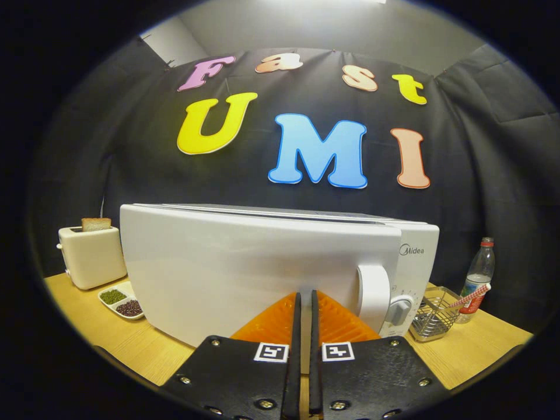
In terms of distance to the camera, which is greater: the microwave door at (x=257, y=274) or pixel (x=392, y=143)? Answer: pixel (x=392, y=143)
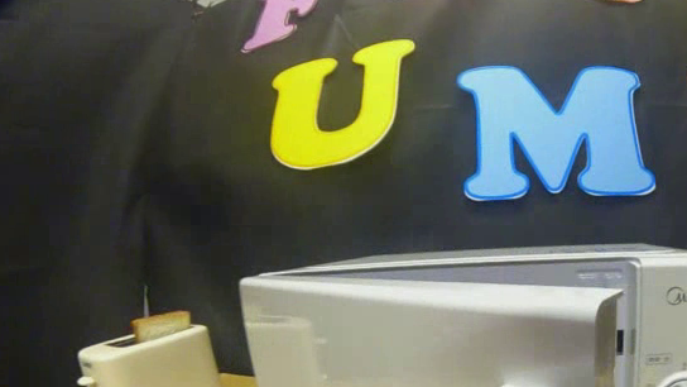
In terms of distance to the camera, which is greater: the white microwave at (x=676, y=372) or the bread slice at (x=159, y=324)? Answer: bread slice
